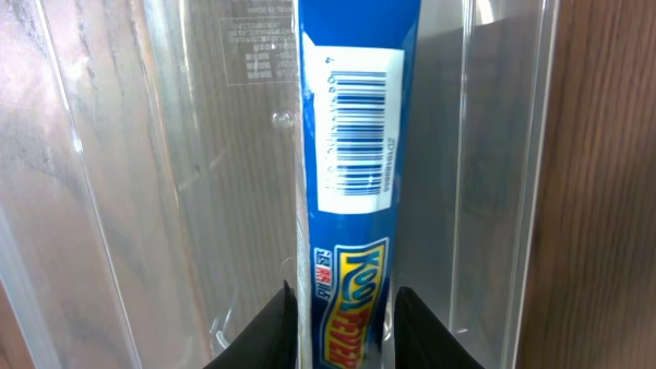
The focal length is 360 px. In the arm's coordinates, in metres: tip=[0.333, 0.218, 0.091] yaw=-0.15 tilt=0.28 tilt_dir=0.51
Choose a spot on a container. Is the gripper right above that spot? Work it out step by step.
Container: at (154, 229)
Going straight down, the gripper lands at: (305, 204)
Gap right in the image ≈ -0.078 m
Gap up in the image ≈ -0.011 m
Image right, in the arm's axes = (cos(yaw), sin(yaw)) = (cos(-0.15), sin(-0.15)) = (0.989, -0.149)
Image up, in the arm's axes = (-sin(yaw), cos(yaw)) = (0.149, 0.989)
Move = gap right × image right + gap up × image up = -0.078 × (0.989, -0.149) + (-0.011) × (0.149, 0.989) = (-0.079, 0.001) m
Goal = tip + move = (0.333, 0.218) + (-0.079, 0.001) = (0.254, 0.219) m
Length of the move = √((-0.079)² + 0.001²) = 0.079 m
Lined up (within 0.02 m)? 0.079 ≥ 0.02, so no
